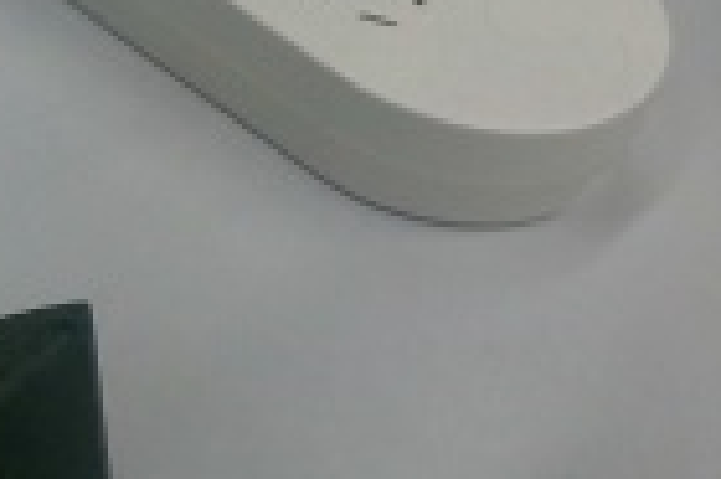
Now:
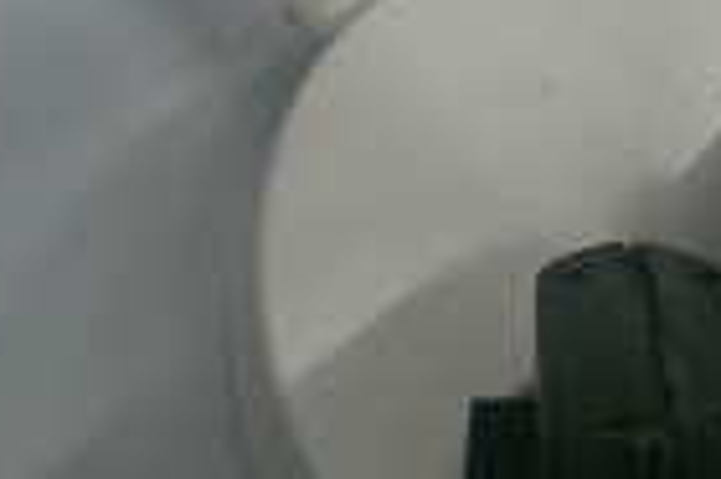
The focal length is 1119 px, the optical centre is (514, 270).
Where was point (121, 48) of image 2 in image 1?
out of view
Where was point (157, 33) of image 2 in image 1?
out of view
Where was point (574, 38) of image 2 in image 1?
out of view
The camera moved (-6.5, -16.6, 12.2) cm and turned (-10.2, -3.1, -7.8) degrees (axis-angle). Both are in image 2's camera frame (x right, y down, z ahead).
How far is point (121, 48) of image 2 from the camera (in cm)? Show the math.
In image 1: out of view, so can't triangulate
Depth: about 14.7 cm
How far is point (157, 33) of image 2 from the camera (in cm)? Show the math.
In image 1: out of view, so can't triangulate
Depth: about 15.0 cm
